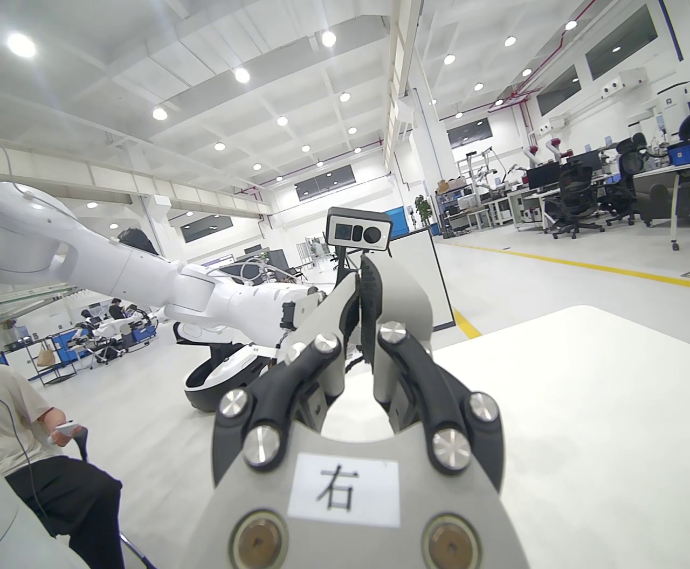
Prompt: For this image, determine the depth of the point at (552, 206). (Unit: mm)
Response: Approximately 3850 mm.

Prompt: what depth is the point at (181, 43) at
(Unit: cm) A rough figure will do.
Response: I'd say 309 cm.

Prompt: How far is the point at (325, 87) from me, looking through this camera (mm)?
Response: Somewhere near 4981 mm.

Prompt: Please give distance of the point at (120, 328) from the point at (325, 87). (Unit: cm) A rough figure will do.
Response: Roughly 632 cm.

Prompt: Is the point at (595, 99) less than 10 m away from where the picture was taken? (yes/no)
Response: yes

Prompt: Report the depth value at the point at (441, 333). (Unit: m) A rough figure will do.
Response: The camera is 2.14 m from the point at (441, 333).

